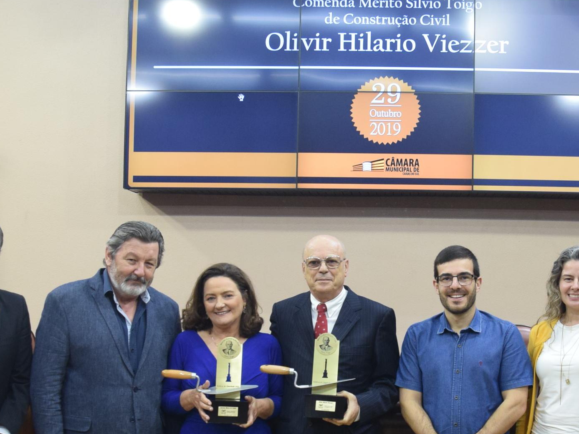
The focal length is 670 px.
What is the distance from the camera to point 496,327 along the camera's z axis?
7.66 feet

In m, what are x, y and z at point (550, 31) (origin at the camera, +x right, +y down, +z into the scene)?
(1.54, -1.10, 3.85)

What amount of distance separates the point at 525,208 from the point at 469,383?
2005mm

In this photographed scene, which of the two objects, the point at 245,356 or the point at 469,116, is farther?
the point at 469,116

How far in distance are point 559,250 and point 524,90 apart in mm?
996

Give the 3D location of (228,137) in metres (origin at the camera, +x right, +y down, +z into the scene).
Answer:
(-0.33, -0.46, 4.13)

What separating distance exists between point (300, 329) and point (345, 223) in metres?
1.82

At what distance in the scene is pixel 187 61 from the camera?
13.9 feet

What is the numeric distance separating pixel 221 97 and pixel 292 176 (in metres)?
0.63

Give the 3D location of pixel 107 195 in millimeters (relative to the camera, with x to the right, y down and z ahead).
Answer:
(-1112, -121, 4557)

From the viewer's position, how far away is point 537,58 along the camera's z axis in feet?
12.6

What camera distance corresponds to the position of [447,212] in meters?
4.09

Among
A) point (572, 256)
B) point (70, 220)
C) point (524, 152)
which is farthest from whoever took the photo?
point (70, 220)

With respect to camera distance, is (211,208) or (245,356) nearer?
(245,356)

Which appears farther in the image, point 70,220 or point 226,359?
point 70,220

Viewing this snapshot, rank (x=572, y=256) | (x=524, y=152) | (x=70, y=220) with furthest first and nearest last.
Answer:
(x=70, y=220) → (x=524, y=152) → (x=572, y=256)

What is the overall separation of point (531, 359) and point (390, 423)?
629 mm

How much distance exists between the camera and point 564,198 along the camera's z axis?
12.9 ft

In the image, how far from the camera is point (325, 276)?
7.91 feet

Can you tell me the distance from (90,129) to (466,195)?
240 centimetres

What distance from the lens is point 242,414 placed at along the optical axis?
232 cm

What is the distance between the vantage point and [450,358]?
91.0 inches

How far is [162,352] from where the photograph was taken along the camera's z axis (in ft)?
8.30
